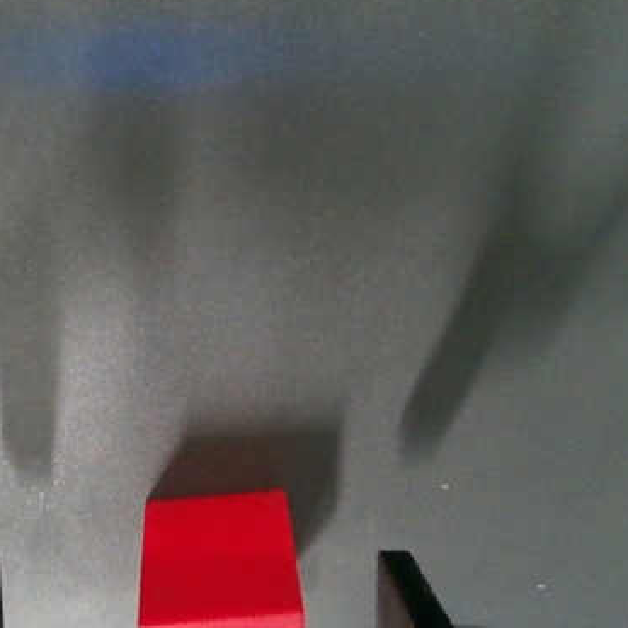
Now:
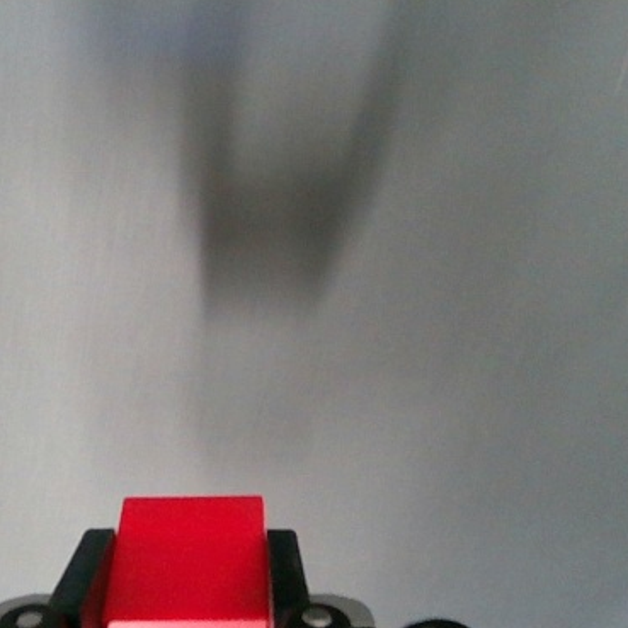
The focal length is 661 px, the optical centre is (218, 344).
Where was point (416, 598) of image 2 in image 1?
out of view
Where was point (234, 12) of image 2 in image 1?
[33, 445]
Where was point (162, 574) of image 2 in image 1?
moved
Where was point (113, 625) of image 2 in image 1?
moved
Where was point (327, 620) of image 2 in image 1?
on the gripper
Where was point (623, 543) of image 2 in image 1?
out of view
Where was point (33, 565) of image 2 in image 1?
out of view
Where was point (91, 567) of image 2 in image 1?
on the gripper
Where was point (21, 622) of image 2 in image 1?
on the gripper
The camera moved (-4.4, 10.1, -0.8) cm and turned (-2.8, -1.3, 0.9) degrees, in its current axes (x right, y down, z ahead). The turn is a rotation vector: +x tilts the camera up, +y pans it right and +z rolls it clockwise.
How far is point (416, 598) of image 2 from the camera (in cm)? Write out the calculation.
Same point in image 1: out of view, so can't triangulate
Estimated depth ≈ 32.0 cm
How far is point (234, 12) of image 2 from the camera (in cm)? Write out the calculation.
Same point in image 1: (33, 445)
Lens distortion: small
Without the rotation = (33, 445) rotated by (2.8, 1.3, -0.9) degrees = (52, 414)
Disparity in y = 414 - 12 = 402 px
Pixels from centre = 414 - 344 = 70 px
Depth = (focal length × move down - pixels from centre × move ahead) / disparity = (661 × 10.1 - 70 × (-0.8)) / 402 = (6676.1 - (-56)) / 402 = 6732.1 / 402 = 16.7 cm
